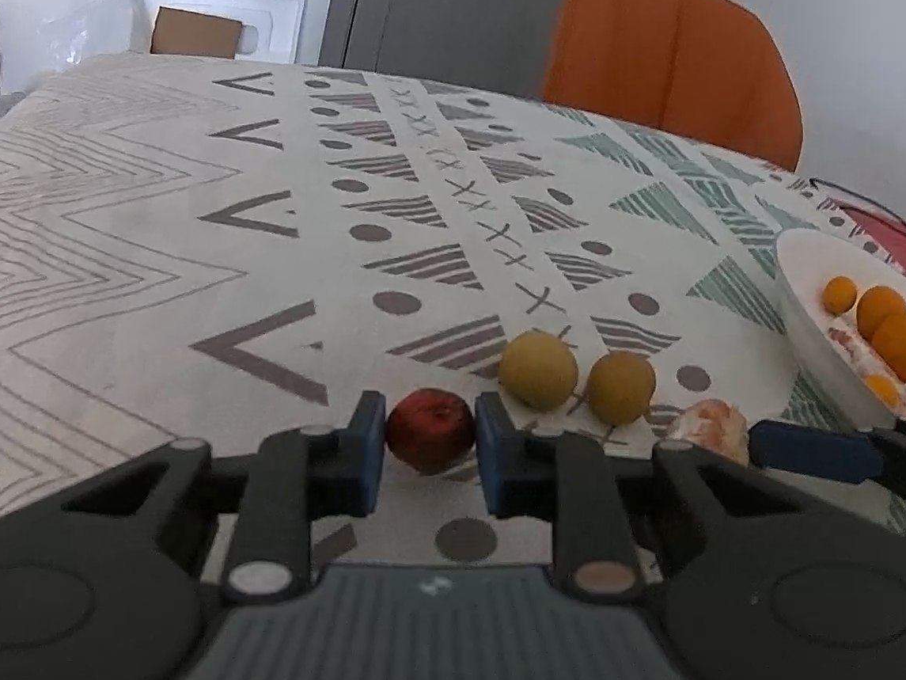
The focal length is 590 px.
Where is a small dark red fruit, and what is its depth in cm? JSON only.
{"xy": [431, 425], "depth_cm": 13.3}
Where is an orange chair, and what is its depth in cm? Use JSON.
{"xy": [673, 54], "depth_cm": 77.5}
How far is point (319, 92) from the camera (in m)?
0.386
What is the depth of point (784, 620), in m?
0.046
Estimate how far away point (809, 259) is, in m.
0.314
